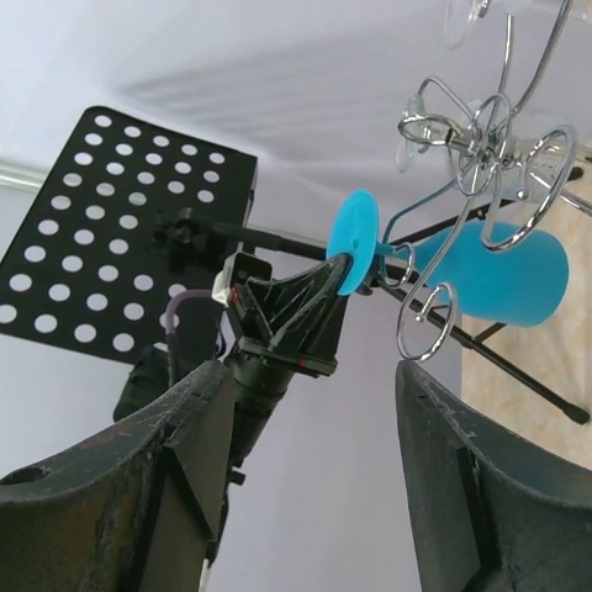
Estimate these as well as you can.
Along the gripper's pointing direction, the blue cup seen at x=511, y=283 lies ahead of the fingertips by 18.2 cm.
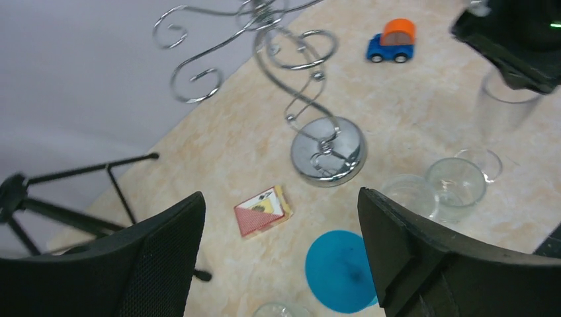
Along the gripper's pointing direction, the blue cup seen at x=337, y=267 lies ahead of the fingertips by 3.0 cm.
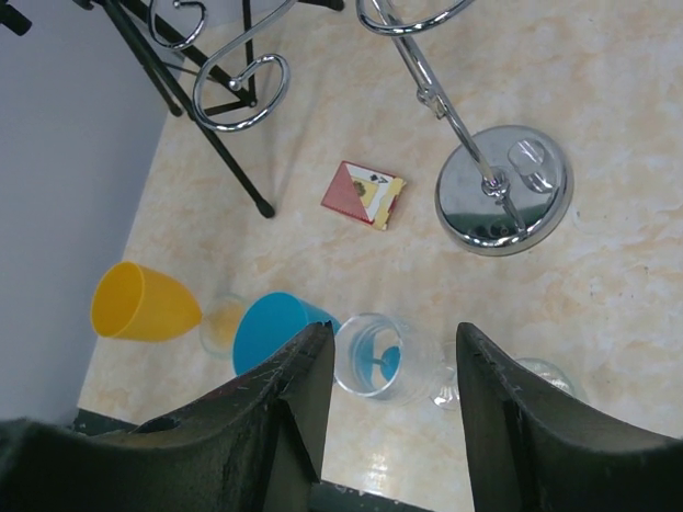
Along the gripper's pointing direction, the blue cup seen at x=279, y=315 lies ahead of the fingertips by 15.0 cm.
